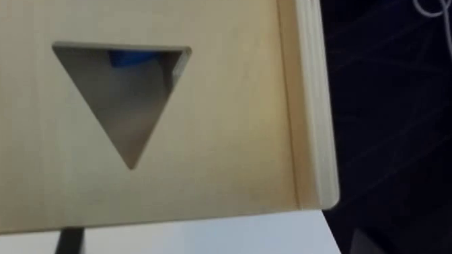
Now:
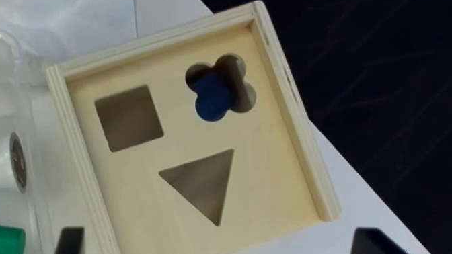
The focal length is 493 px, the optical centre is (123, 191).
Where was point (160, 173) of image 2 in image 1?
[55, 46]
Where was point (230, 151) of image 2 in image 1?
[185, 51]
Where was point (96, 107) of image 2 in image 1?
out of view
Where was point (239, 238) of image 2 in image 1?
[161, 199]
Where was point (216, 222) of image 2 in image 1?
[131, 162]
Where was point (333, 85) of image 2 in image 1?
hidden
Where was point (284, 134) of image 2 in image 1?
[274, 54]
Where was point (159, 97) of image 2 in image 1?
out of view
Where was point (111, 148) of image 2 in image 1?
out of view
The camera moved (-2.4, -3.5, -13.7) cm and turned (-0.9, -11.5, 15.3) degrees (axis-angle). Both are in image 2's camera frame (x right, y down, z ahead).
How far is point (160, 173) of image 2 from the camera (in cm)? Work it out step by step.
In image 1: (55, 46)
Lens distortion: small
With the camera's turn undone = (55, 46) rotated by (0.9, 11.5, -15.3) degrees = (117, 50)
Shift in y = 50 - 173 = -123 px
Pixels from centre = 50 - 191 = -141 px
Depth = (focal length * move down - pixels from centre * move ahead) / shift = (493 * (-3.5) - (-141) * (-13.7)) / (-123) = (-1725.5 - 1931.7) / (-123) = -3657.2 / (-123) = 29.7 cm
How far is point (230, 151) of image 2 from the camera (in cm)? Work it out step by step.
In image 1: (185, 51)
Lens distortion: small
With the camera's turn undone = (185, 51) rotated by (0.9, 11.5, -15.3) degrees = (246, 12)
Shift in y = 12 - 151 = -139 px
Pixels from centre = 12 - 191 = -179 px
Depth = (focal length * move down - pixels from centre * move ahead) / shift = (493 * (-3.5) - (-179) * (-13.7)) / (-139) = (-1725.5 - 2452.3) / (-139) = -4177.8 / (-139) = 30.1 cm
